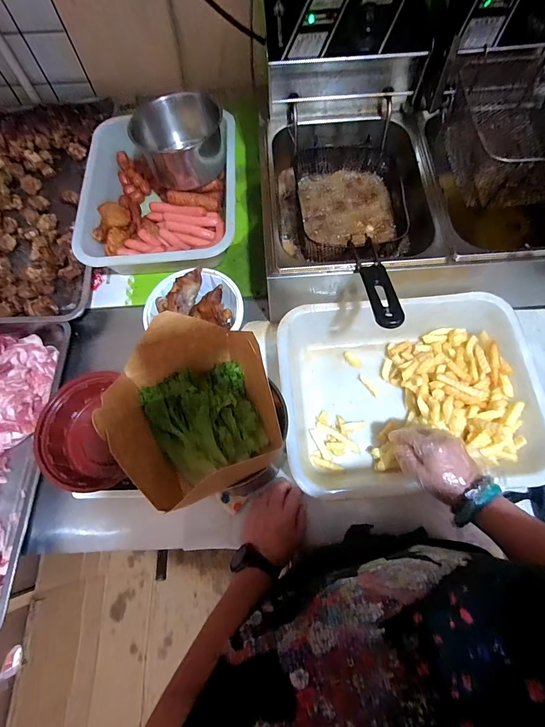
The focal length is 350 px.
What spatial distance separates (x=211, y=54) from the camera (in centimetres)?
77.7

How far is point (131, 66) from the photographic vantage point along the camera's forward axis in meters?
0.827

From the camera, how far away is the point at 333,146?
0.654 m

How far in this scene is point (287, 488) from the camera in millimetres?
514

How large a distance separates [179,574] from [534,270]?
52.32 inches

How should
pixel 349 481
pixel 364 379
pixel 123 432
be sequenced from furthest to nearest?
pixel 364 379 → pixel 349 481 → pixel 123 432

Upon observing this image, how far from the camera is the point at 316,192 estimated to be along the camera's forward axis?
66.3cm

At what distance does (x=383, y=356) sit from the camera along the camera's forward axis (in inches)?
24.18

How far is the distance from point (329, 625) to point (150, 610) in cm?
123.0

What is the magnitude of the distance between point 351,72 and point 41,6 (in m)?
0.683

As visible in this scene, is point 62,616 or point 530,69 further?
point 62,616

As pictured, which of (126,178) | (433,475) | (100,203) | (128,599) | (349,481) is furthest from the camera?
(128,599)

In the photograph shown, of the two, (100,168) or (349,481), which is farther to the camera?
(100,168)

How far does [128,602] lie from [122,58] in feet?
5.114

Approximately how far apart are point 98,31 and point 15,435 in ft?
2.882

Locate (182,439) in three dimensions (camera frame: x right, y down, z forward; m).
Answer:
(-0.114, 0.097, 0.442)

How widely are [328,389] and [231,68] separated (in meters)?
0.769

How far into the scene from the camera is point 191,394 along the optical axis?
45.0 centimetres

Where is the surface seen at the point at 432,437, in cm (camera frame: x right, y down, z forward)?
(20.9, 9.7, 45.3)

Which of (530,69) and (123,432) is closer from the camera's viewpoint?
(123,432)

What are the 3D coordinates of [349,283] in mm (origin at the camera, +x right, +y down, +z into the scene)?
(126, -132, 572)

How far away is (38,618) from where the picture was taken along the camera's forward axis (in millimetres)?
977

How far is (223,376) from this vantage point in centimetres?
46.5
